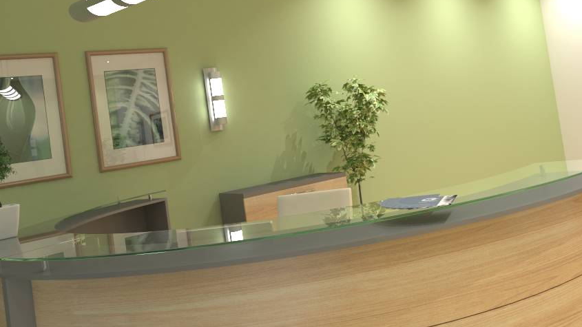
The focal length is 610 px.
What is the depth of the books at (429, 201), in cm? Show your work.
Edges: (414, 196), (456, 194)
Physical size ~ 15.3 cm
Size in pixels = sqrt((456 - 414)**2 + (196 - 194)**2) = 42 px
Depth = focal length * physical size / size in pixels = 610 * 15.3 / 42 = 222.2 cm
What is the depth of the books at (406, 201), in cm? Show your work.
Edges: (380, 205), (437, 200)
Physical size ~ 21.3 cm
Size in pixels = sqrt((437 - 380)**2 + (205 - 200)**2) = 57 px
Depth = focal length * physical size / size in pixels = 610 * 21.3 / 57 = 227.9 cm
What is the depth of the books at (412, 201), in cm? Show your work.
Edges: (379, 204), (438, 199)
Physical size ~ 21.9 cm
Size in pixels = sqrt((438 - 379)**2 + (204 - 199)**2) = 59 px
Depth = focal length * physical size / size in pixels = 610 * 21.9 / 59 = 226.4 cm
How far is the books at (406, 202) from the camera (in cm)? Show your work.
Edges: (380, 205), (439, 200)
Physical size ~ 22.2 cm
Size in pixels = sqrt((439 - 380)**2 + (205 - 200)**2) = 59 px
Depth = focal length * physical size / size in pixels = 610 * 22.2 / 59 = 229.5 cm
